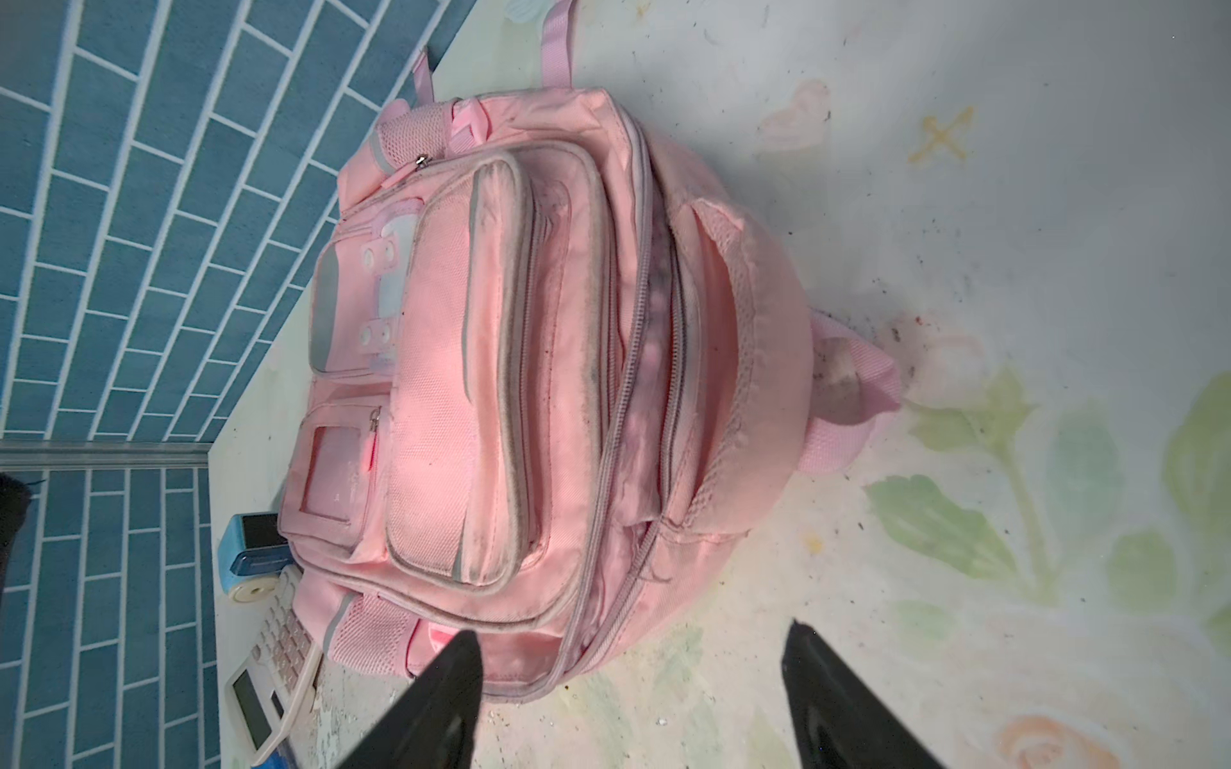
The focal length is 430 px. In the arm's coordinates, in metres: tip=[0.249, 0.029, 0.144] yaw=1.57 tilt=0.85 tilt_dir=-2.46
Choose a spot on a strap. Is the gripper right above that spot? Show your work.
Strap: pixel (835, 441)
Spot straight below the gripper: (792, 554)
Offset right in the image ≈ 0.023 m
Offset up in the image ≈ 0.048 m
Image right, in the arm's axes = (cos(yaw), sin(yaw)) = (cos(1.57), sin(1.57)) = (0.001, 1.000)
Image up, in the arm's axes = (-sin(yaw), cos(yaw)) = (-1.000, 0.001)
Move = offset right × image right + offset up × image up = 0.023 × (0.001, 1.000) + 0.048 × (-1.000, 0.001) = (-0.048, 0.023) m
Goal = tip + move = (0.249, 0.029) + (-0.048, 0.023) = (0.201, 0.052) m
Distance to move = √((-0.048)² + 0.023²) = 0.053 m
Lined up (within 0.02 m)? 0.053 ≥ 0.02, so no
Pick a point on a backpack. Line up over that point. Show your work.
Backpack: pixel (566, 418)
Spot straight below the gripper: (792, 554)
Offset right in the image ≈ -0.078 m
Offset up in the image ≈ 0.057 m
Image right, in the arm's axes = (cos(yaw), sin(yaw)) = (cos(1.57), sin(1.57)) = (0.001, 1.000)
Image up, in the arm's axes = (-sin(yaw), cos(yaw)) = (-1.000, 0.001)
Move = offset right × image right + offset up × image up = -0.078 × (0.001, 1.000) + 0.057 × (-1.000, 0.001) = (-0.057, -0.078) m
Goal = tip + move = (0.249, 0.029) + (-0.057, -0.078) = (0.192, -0.049) m
Distance to move = √((-0.057)² + (-0.078)²) = 0.097 m
Already lined up (within 0.02 m)? 0.097 ≥ 0.02, so no
